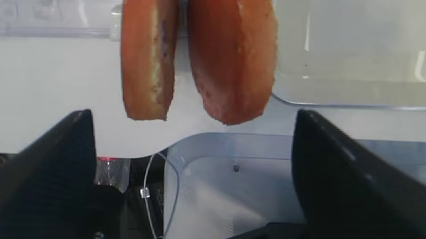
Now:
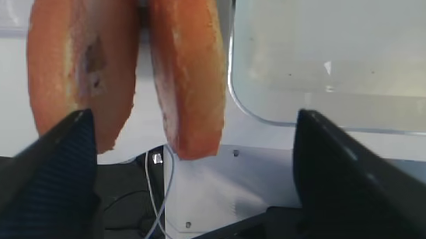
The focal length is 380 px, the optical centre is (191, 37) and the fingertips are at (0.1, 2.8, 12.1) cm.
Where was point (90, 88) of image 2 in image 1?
[163, 55]
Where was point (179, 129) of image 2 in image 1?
[235, 89]
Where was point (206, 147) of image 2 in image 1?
[258, 103]
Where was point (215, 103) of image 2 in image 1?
[270, 62]
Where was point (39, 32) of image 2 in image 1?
[133, 4]
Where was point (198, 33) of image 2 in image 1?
[257, 5]
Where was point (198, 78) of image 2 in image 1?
[258, 39]
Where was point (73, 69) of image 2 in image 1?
[157, 34]
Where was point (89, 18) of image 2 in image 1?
out of view
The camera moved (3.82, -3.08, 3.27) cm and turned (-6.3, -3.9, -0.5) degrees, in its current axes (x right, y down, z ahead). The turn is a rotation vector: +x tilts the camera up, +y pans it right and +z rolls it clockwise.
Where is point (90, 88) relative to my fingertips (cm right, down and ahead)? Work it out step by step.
In image 1: (163, 55)
Lens distortion: small
Corrected for the turn = (163, 55) rotated by (6.3, 3.9, 0.5) degrees = (189, 13)
Shift in x = 189 - 90 = 99 px
Pixels from centre = 189 - 191 = -2 px
Depth = (focal length * move right - pixels from centre * move ahead) / shift = (380 * 3.82 - (-2) * 3.27) / 99 = (1451.6 - (-6.54)) / 99 = 1458.14 / 99 = 14.7 cm
Right of the camera = (x - centre x) * depth / focal length = (90 - 191) * 14.7 / 380 = -3.9 cm
Down from the camera = (y - centre y) * depth / focal length = (88 - 37) * 14.7 / 380 = 2.0 cm
Offset = (right, down, depth) - fingertips = (-3.9, 2.0, 14.7) - (0.1, 2.8, 12.1) = (-4.0, -0.8, 2.6) cm
Would the fingertips close on that exact spot? no
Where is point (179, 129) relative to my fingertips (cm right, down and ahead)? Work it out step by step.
In image 1: (235, 89)
Lens distortion: small
Corrected for the turn = (235, 89) rotated by (6.3, 3.9, 0.5) degrees = (261, 48)
Shift in x = 261 - 179 = 82 px
Pixels from centre = 261 - 191 = 70 px
Depth = (focal length * move right - pixels from centre * move ahead) / shift = (380 * 3.82 - 70 * 3.27) / 82 = (1451.6 - 228.9) / 82 = 1222.7 / 82 = 14.9 cm
Right of the camera = (x - centre x) * depth / focal length = (179 - 191) * 14.9 / 380 = -0.5 cm
Down from the camera = (y - centre y) * depth / focal length = (129 - 37) * 14.9 / 380 = 3.6 cm
Offset = (right, down, depth) - fingertips = (-0.5, 3.6, 14.9) - (0.1, 2.8, 12.1) = (-0.6, 0.8, 2.8) cm
Would the fingertips close on that exact spot? no
